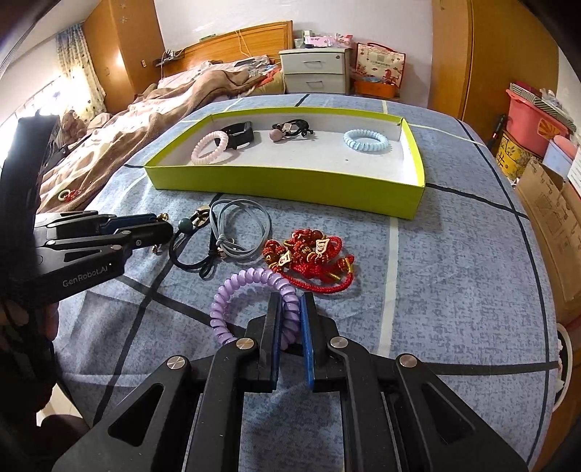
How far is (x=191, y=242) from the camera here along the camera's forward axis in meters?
0.166

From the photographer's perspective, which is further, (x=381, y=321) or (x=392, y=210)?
(x=392, y=210)

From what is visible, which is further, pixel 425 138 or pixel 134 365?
pixel 425 138

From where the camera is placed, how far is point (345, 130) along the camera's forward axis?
0.826 ft

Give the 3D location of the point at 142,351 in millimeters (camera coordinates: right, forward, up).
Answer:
(-95, 110, -70)

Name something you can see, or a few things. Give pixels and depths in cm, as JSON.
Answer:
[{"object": "red charm", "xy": [312, 254], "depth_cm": 13.1}]

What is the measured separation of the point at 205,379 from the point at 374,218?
0.152 meters

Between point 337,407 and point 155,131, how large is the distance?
2.631 ft

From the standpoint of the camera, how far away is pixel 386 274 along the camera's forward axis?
0.133 m

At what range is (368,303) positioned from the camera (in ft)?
0.400

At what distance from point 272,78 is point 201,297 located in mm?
1415

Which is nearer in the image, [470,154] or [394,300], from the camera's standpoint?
[394,300]

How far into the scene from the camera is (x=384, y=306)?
119mm

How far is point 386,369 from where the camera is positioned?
63mm

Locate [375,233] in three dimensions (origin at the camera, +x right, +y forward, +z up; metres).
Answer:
(0.062, 0.153, 0.008)

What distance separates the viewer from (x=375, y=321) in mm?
114

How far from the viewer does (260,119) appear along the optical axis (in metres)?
0.275

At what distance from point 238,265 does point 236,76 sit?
55.77 inches
